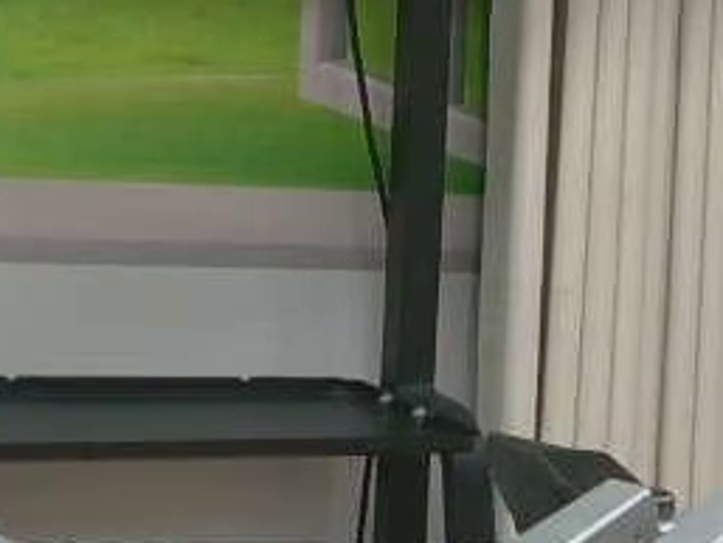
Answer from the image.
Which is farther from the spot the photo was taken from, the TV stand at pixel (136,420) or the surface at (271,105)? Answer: The surface at (271,105)
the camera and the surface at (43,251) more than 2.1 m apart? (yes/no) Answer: No
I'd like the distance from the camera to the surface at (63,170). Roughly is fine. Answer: 1.07 m
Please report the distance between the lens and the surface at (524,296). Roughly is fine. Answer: 1.12 m
